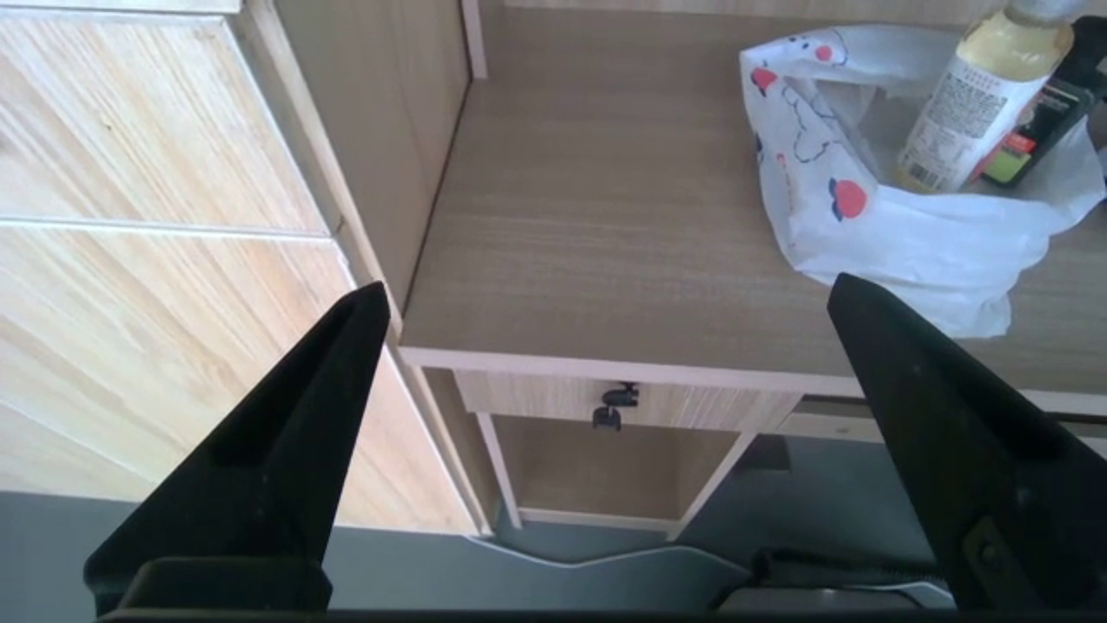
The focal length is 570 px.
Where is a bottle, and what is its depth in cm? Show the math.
Position in the image: (1012, 49)
Edges: (951, 63), (1019, 112)
Size in the image = √((1019 − 951)² + (112 − 63)²) = 84 px
Physical size ≈ 6.0 cm
Depth = focal length × physical size / size in the image = 570 × 6.0 / 84 = 40.7 cm
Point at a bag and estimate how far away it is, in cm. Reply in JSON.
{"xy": [839, 83], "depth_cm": 50.5}
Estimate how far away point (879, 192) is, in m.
0.35
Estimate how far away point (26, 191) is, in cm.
29.9
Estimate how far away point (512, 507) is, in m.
0.88
